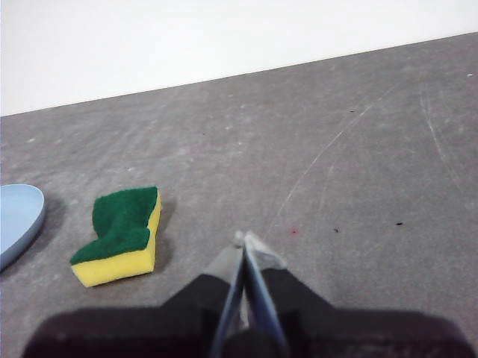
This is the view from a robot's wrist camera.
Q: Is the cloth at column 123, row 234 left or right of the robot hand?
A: Left.
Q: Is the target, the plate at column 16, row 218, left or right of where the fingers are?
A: Left.
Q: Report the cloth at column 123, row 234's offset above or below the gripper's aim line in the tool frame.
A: Down 82 mm.
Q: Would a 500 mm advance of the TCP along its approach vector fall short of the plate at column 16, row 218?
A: Nope.
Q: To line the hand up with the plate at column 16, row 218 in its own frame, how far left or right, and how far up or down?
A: Left 274 mm, then down 121 mm.
